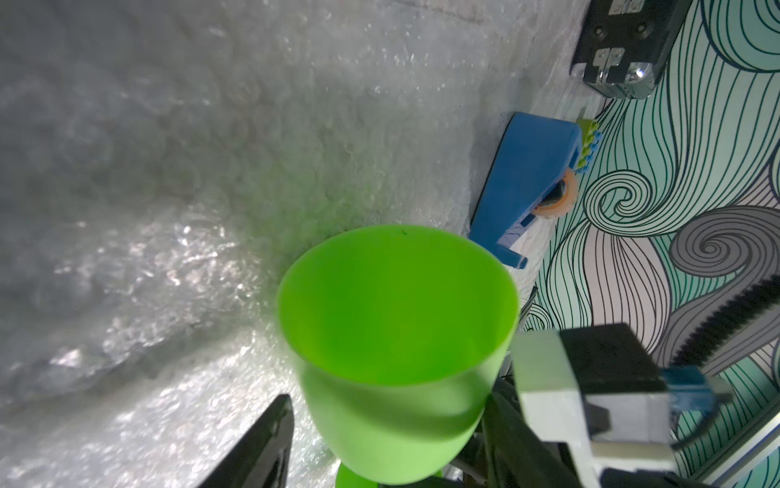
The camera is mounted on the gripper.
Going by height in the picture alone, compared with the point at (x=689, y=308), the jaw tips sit lower.
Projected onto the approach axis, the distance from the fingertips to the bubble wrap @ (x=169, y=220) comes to 11 millimeters.
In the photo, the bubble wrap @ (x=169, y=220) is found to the left of the gripper.
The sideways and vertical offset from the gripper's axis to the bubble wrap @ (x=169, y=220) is 62 millimeters left and 60 millimeters up.
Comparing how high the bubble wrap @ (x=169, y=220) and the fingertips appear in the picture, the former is higher.
